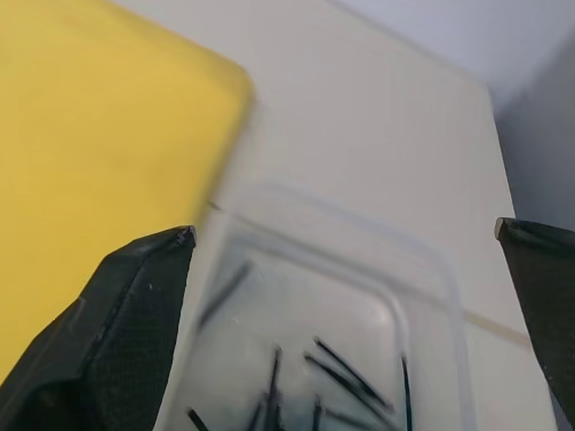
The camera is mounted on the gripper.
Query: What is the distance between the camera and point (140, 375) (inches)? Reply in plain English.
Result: The range from the camera to point (140, 375) is 3 in.
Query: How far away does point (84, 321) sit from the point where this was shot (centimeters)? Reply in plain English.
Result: The distance between the lens and point (84, 321) is 7 cm.
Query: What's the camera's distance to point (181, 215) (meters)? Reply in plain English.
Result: The camera is separated from point (181, 215) by 0.27 m.
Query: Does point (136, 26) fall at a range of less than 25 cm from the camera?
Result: no
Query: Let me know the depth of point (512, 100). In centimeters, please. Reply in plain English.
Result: Point (512, 100) appears at a camera distance of 62 cm.
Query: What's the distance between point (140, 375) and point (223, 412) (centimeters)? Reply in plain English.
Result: As the crow flies, point (140, 375) to point (223, 412) is 15 cm.
